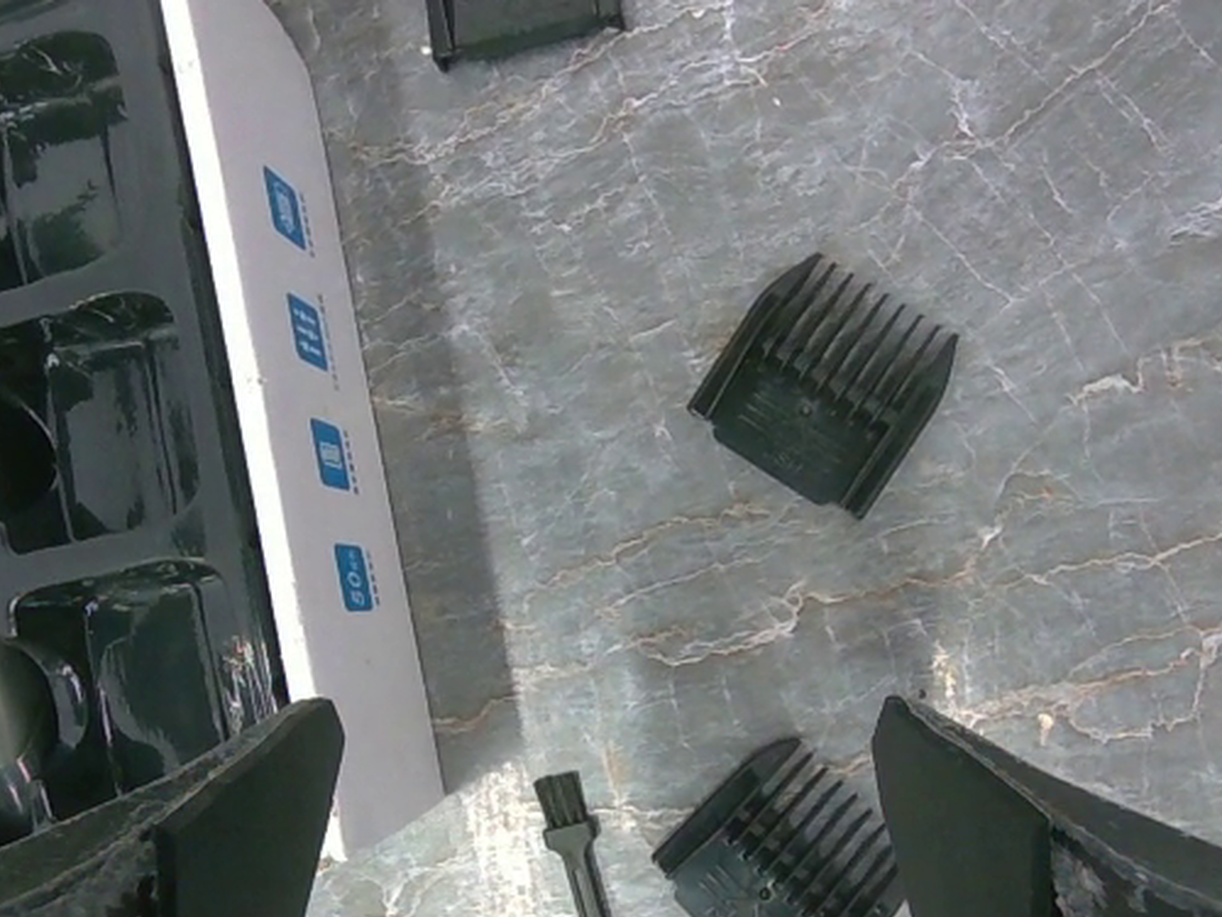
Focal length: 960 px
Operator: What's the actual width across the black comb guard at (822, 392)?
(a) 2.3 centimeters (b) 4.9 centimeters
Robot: b
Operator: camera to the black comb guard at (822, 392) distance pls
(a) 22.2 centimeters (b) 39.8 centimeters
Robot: a
